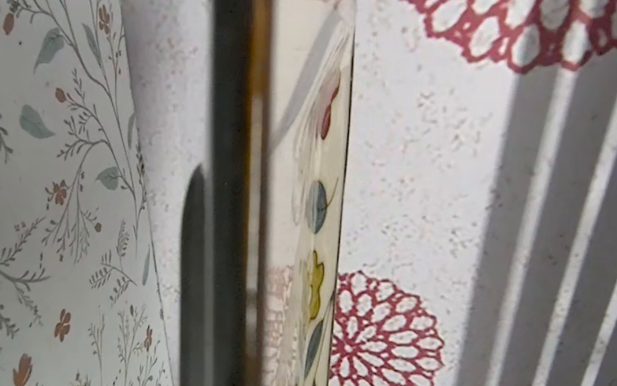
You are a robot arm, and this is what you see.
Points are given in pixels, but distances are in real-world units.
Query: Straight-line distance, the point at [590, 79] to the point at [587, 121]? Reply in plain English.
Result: Straight-line distance, the point at [590, 79] to the point at [587, 121]: 2.8 centimeters.
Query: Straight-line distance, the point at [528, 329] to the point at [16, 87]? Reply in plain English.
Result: Straight-line distance, the point at [528, 329] to the point at [16, 87]: 44.4 centimeters.
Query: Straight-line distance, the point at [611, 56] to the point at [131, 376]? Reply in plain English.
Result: Straight-line distance, the point at [611, 56] to the point at [131, 376]: 38.9 centimeters.
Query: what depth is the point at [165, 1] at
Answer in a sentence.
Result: Relative to the camera, the point at [165, 1] sits at a depth of 38.1 centimeters.
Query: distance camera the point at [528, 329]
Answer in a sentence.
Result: The point at [528, 329] appears at a camera distance of 49.5 centimeters.
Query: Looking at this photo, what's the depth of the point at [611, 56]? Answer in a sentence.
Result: Looking through the camera, the point at [611, 56] is about 38.6 centimeters away.
